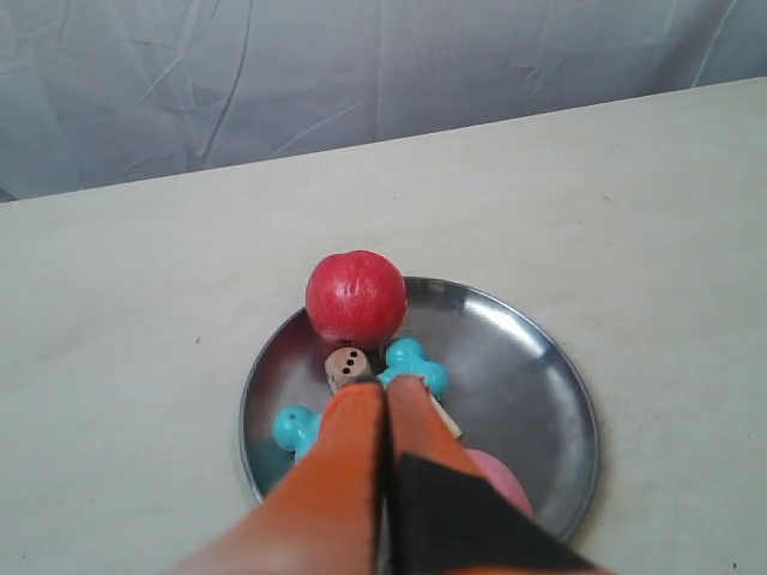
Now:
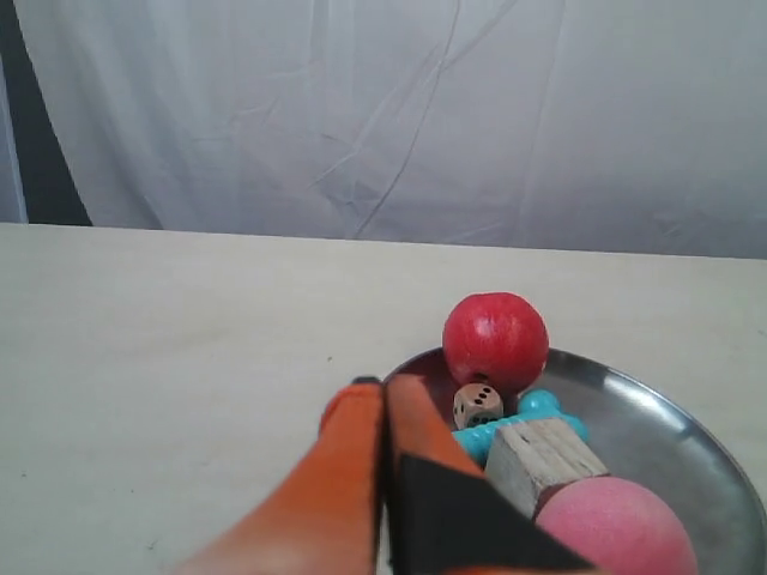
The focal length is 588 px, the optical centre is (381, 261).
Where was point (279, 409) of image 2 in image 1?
[155, 417]
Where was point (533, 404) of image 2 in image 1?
[399, 354]
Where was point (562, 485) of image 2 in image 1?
hidden
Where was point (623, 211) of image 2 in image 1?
[483, 66]
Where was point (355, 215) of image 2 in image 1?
[201, 122]
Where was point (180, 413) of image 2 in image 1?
[52, 452]
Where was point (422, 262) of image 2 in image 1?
[281, 184]
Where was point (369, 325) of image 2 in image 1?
[235, 285]
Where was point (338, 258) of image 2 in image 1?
[189, 198]
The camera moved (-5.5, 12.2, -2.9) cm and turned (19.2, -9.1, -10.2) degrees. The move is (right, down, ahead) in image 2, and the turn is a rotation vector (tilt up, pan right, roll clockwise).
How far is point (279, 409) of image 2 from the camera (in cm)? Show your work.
Match in image 1: (155, 417)
Lens distortion: small
Corrected for the turn = (155, 417) rotated by (-19.2, 9.1, 10.2) degrees = (188, 600)
Disparity in y = 600 - 409 = 191 px
Pixels from centre = 600 - 261 = 339 px
Depth = (focal length * move down - pixels from centre * move ahead) / disparity = (588 * 12.2 - 339 * (-2.9)) / 191 = (7173.6 - (-983.1)) / 191 = 8156.7 / 191 = 42.7 cm
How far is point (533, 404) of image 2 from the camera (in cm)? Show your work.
Match in image 1: (399, 354)
Lens distortion: small
Corrected for the turn = (399, 354) rotated by (-19.2, 9.1, 10.2) degrees = (464, 590)
Disparity in y = 590 - 404 = 186 px
Pixels from centre = 590 - 261 = 329 px
Depth = (focal length * move down - pixels from centre * move ahead) / disparity = (588 * 12.2 - 329 * (-2.9)) / 186 = (7173.6 - (-954.1)) / 186 = 8127.7 / 186 = 43.7 cm
